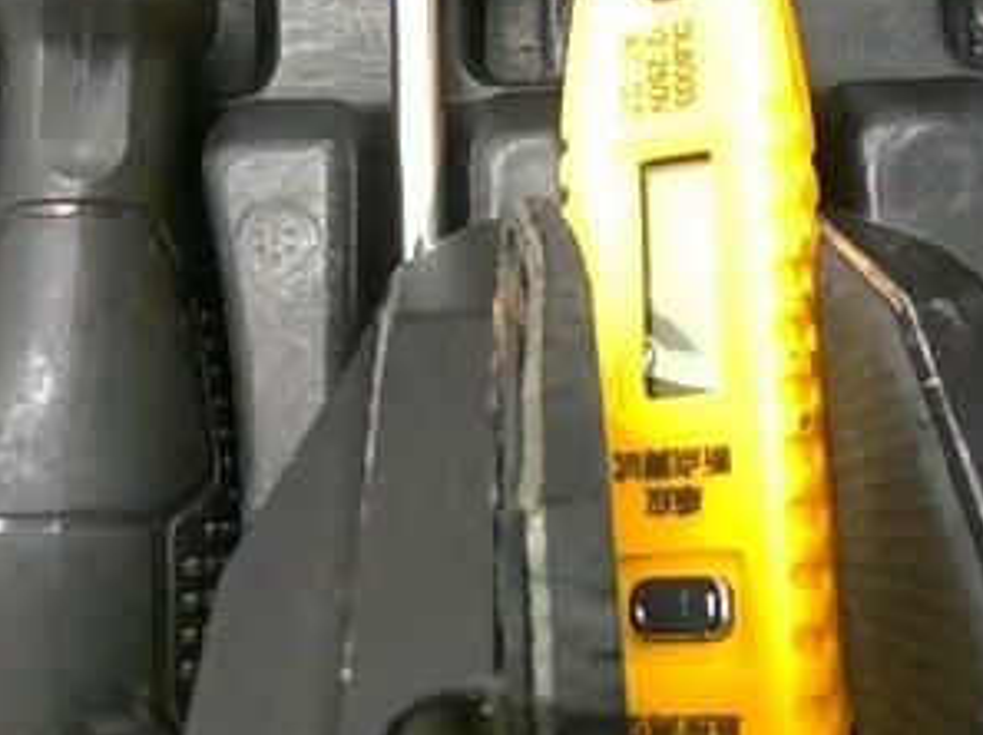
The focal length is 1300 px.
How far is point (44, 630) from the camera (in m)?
0.08
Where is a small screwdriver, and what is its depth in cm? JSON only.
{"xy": [64, 508], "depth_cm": 8.6}
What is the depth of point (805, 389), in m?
0.09
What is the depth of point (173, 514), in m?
0.09
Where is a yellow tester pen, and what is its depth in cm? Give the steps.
Position in the image: (690, 187)
Edge pixels: (578, 232), (815, 213)
Apparent size = sqrt((815 - 578)^2 + (232 - 213)^2) = 238 px
Actual size ≈ 1.7 cm
Depth = focal length * actual size / apparent size = 1300 * 1.7 / 238 = 9.3 cm
